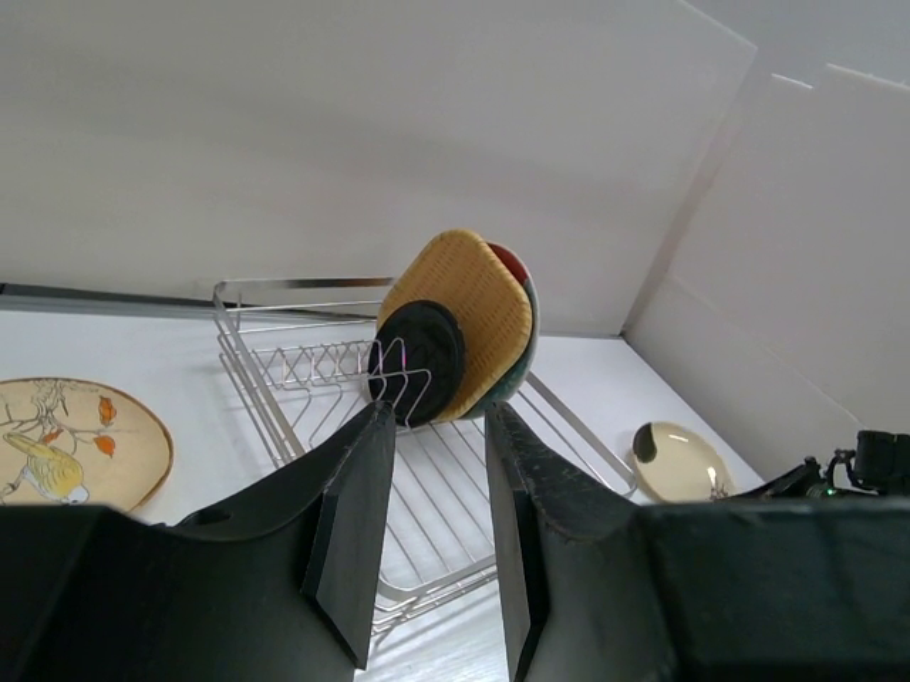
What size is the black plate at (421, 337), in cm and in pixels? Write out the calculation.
True size ≈ 14.1 cm
Edge pixels: (416, 301), (416, 425)
Size in the image = 425 - 301 = 124 px
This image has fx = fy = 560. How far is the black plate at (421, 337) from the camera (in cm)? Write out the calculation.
Depth = focal length × true size / size in the image = 560 × 14.1 / 124 = 63.7 cm
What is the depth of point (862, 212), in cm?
77.1
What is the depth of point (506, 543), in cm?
9.7
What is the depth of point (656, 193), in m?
0.966
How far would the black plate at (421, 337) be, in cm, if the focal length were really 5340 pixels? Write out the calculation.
Depth = focal length × true size / size in the image = 5340 × 14.1 / 124 = 607.2 cm
